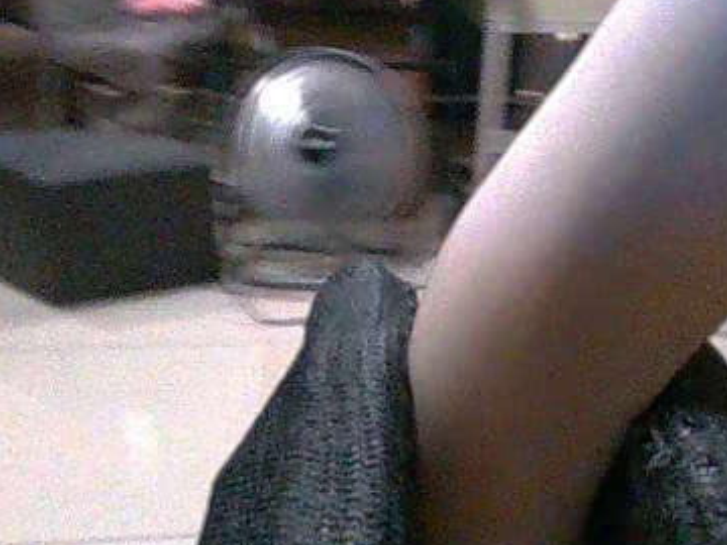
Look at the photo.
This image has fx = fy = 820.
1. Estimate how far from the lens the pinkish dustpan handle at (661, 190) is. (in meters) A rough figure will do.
Somewhere near 0.06 m.
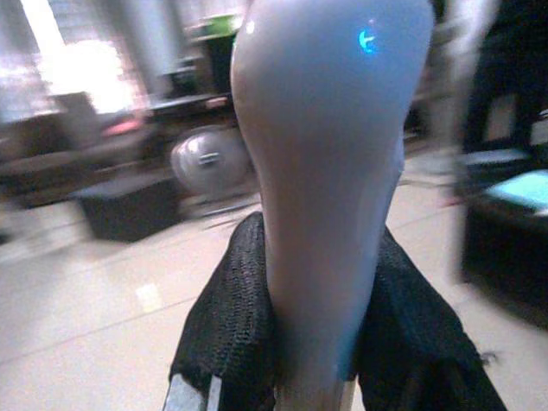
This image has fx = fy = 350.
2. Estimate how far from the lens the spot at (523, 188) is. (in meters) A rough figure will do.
Somewhere near 0.94 m.
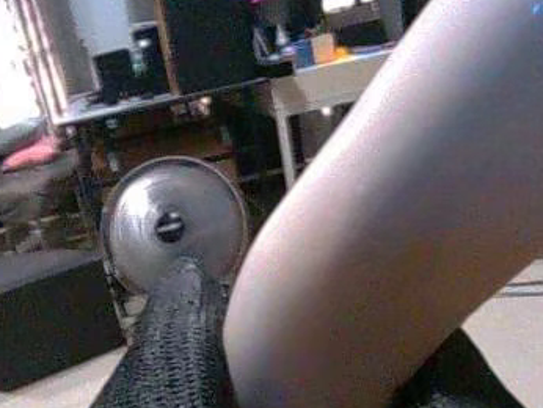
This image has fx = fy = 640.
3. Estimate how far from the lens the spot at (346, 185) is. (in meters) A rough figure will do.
Somewhere near 0.06 m.
